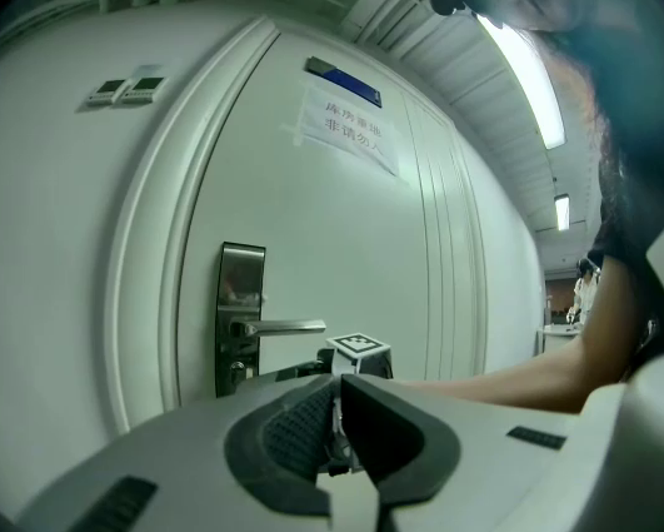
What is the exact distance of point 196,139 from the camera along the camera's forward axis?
254mm

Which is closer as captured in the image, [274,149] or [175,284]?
[175,284]

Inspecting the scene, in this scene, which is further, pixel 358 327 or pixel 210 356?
pixel 358 327

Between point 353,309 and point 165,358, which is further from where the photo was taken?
point 353,309

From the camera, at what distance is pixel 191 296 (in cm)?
22.8

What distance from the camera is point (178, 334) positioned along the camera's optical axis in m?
0.209

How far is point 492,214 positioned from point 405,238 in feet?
2.439

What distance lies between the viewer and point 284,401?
0.067m

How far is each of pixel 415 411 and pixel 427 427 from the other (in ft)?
0.034

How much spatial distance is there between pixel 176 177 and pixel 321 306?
316 millimetres

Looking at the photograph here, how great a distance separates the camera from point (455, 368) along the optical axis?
48.6cm

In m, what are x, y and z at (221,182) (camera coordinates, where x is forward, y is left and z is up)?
(0.272, 0.177, 0.138)

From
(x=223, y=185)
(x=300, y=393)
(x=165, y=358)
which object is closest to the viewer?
(x=300, y=393)

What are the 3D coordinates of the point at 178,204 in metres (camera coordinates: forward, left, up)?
(0.234, 0.228, 0.096)

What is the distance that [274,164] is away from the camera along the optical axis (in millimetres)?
319

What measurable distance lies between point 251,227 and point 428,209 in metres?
0.479

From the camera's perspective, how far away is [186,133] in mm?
242

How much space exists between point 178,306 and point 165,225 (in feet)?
0.378

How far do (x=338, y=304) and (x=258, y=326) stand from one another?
0.525 ft

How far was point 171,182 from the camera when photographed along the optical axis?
0.227 m

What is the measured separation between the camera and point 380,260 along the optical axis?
39.7cm

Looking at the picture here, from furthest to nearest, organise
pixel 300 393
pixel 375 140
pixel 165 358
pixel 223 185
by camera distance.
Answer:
pixel 375 140
pixel 223 185
pixel 165 358
pixel 300 393

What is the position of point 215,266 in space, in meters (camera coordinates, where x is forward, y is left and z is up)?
(0.251, 0.169, 0.002)
